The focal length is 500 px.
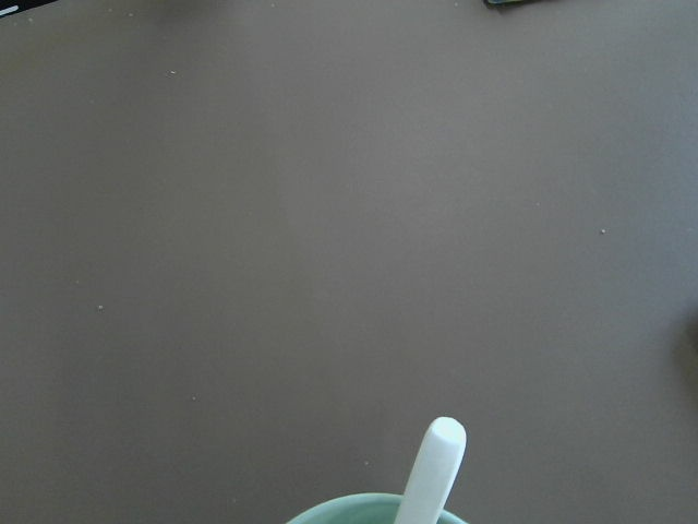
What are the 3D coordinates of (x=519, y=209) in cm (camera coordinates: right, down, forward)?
(11.1, -3.4, 33.2)

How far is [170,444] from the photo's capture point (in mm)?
288

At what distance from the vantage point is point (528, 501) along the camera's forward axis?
0.256 meters

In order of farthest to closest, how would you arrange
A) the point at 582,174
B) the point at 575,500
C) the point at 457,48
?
the point at 457,48 → the point at 582,174 → the point at 575,500

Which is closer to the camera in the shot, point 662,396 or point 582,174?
point 662,396

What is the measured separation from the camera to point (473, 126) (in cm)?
36.7

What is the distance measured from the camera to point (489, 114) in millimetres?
370

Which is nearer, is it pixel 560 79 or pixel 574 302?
pixel 574 302

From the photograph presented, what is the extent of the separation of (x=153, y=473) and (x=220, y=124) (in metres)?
0.252

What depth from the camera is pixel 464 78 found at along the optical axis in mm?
389

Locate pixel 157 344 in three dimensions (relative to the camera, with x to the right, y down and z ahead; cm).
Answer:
(-12.1, 5.3, 31.7)

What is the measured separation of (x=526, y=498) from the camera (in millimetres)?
256

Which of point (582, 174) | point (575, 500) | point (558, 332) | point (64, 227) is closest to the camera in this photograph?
point (575, 500)

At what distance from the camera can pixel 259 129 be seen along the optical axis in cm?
38.9

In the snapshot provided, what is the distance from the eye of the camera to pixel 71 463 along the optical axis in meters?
0.289

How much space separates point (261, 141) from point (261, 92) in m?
0.051

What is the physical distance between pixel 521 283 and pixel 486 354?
5.1 cm

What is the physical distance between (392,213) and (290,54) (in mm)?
181

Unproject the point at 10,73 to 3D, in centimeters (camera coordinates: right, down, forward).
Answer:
(-30.6, -16.8, 45.2)

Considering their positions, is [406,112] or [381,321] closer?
[381,321]

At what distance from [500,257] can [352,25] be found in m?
0.246

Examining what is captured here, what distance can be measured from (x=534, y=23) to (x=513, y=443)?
327mm

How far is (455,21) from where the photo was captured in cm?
41.9
